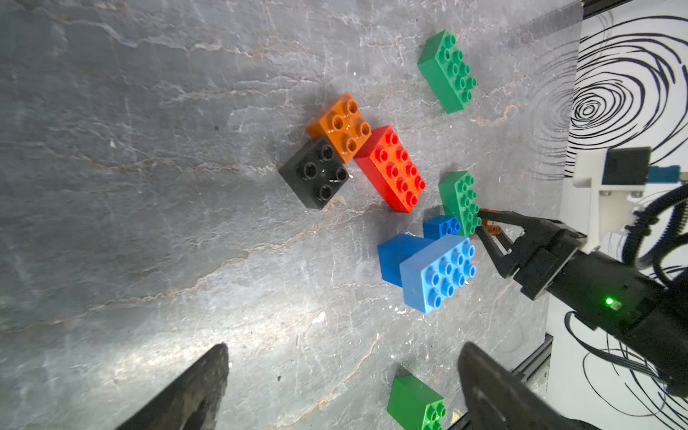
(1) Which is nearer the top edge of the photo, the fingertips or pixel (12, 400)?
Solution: the fingertips
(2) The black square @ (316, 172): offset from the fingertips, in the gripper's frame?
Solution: 1.5 cm left, 4.6 cm up, 7.8 cm forward
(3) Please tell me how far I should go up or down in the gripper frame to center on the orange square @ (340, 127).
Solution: 6.7 cm up
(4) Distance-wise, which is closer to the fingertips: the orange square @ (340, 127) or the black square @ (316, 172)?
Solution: black square
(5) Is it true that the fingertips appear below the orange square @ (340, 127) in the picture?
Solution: yes
